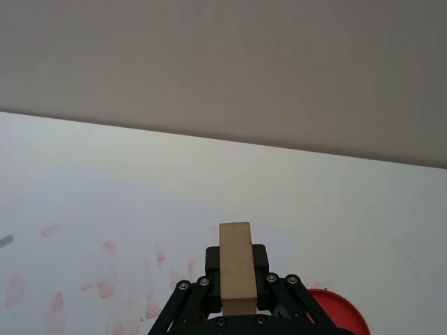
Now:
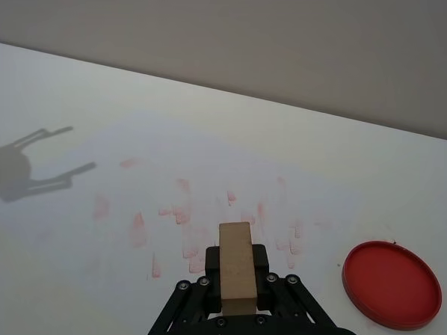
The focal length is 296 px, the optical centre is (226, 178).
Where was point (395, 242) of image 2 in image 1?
[325, 288]
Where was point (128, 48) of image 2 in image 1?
[51, 99]
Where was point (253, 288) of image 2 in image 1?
on the gripper
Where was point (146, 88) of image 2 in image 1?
[73, 141]
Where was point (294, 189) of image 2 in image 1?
hidden
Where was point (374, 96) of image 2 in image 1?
[300, 127]
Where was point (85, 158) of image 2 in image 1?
[0, 232]
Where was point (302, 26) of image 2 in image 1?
[219, 67]
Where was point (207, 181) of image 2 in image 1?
[134, 242]
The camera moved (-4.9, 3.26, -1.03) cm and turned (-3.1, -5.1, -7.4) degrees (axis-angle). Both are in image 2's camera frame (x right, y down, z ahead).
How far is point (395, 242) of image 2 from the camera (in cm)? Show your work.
Match in image 1: (325, 288)
Lens distortion: small
With the camera's turn undone = (325, 288) rotated by (3.1, 5.1, 7.4) degrees = (338, 287)
Shift in x = 338 - 395 = -57 px
Pixels from centre = 338 - 226 = 112 px
Depth = (focal length × move right - pixels from centre × move ahead) / shift = (296 × (-4.9) - 112 × (-1.03)) / (-57) = (-1450.4 - (-115.36)) / (-57) = -1335.04 / (-57) = 23.4 cm
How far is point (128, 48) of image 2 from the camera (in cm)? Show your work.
Match in image 1: (51, 99)
Lens distortion: small
With the camera's turn undone = (51, 99) rotated by (3.1, 5.1, 7.4) degrees = (94, 66)
Shift in x = 94 - 128 = -34 px
Pixels from centre = 94 - 226 = -132 px
Depth = (focal length × move right - pixels from centre × move ahead) / shift = (296 × (-4.9) - (-132) × (-1.03)) / (-34) = (-1450.4 - 135.96) / (-34) = -1586.36 / (-34) = 46.7 cm
